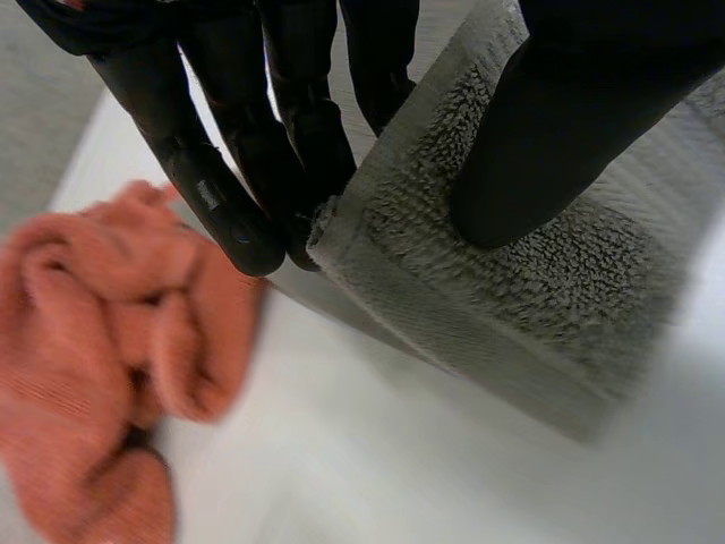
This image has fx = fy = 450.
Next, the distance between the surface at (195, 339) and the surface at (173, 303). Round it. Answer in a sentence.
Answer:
The surface at (173, 303) lies at a distance from the surface at (195, 339) of about 0.03 m.
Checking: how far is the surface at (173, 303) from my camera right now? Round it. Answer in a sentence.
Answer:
The camera is separated from the surface at (173, 303) by 0.29 m.
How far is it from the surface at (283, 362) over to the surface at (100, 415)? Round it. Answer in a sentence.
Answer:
A straight line from the surface at (283, 362) to the surface at (100, 415) would be 0.12 m long.
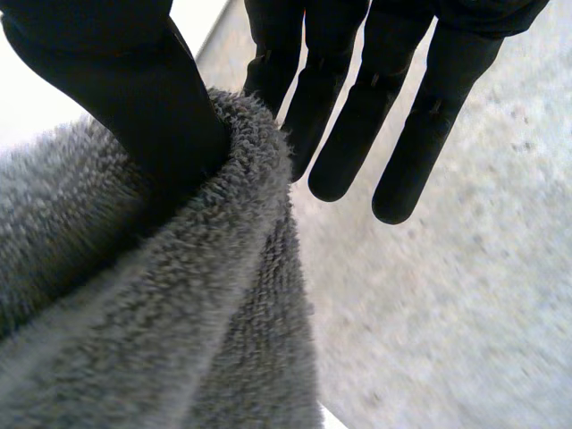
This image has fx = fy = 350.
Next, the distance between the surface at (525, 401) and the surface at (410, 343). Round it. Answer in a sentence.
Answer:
The surface at (410, 343) lies at a distance from the surface at (525, 401) of about 0.18 m.
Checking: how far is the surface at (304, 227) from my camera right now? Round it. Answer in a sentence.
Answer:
The camera is separated from the surface at (304, 227) by 0.72 m.
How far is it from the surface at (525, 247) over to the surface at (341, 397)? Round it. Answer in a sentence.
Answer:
A straight line from the surface at (525, 247) to the surface at (341, 397) would be 0.40 m long.
